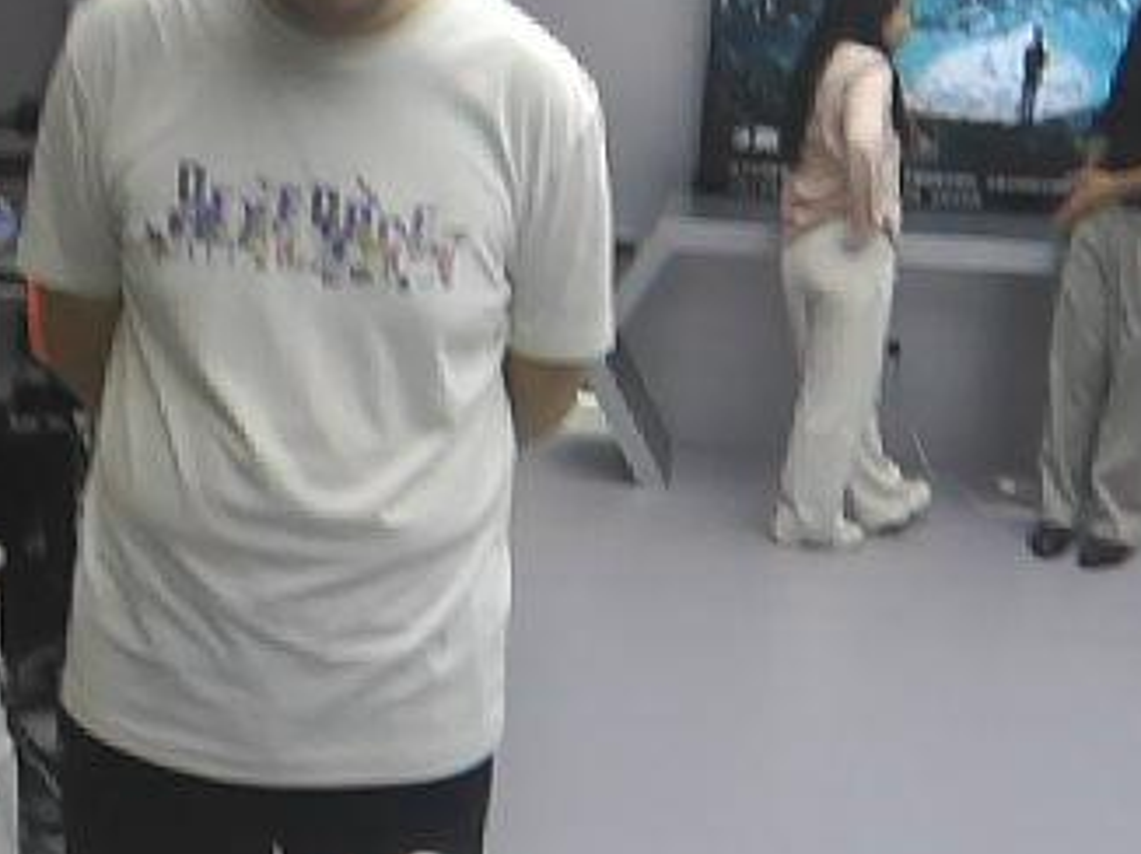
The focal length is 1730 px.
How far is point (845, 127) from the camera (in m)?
4.358
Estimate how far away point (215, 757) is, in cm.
154.7
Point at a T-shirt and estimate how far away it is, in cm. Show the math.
Pixel: (334, 229)
Opposite edges: (316, 40), (316, 785)
Apparent size = 785 − 40 = 745 px
Real size ≈ 63.6 cm
Distance = focal length × real size / apparent size = 1730 × 63.6 / 745 = 147.7 cm
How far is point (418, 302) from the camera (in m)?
1.384
